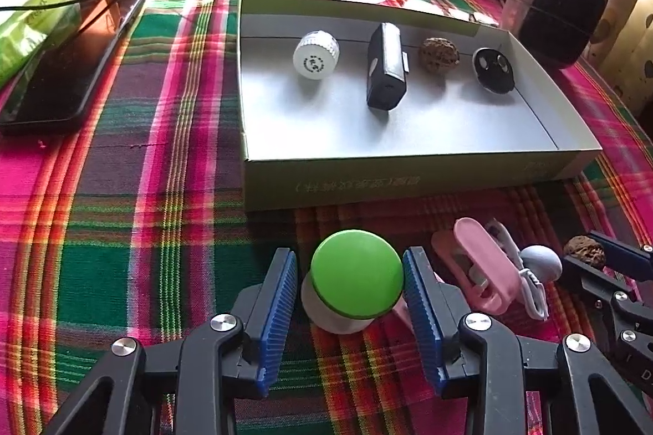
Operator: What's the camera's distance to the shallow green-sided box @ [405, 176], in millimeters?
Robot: 153 mm
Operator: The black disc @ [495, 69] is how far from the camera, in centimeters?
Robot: 25.6 cm
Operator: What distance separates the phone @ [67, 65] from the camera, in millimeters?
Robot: 163 mm
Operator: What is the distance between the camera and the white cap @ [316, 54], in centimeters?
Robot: 19.8 cm
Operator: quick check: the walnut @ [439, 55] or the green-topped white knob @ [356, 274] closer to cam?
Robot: the green-topped white knob
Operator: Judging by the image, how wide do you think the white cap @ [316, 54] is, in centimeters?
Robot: 2.7 cm
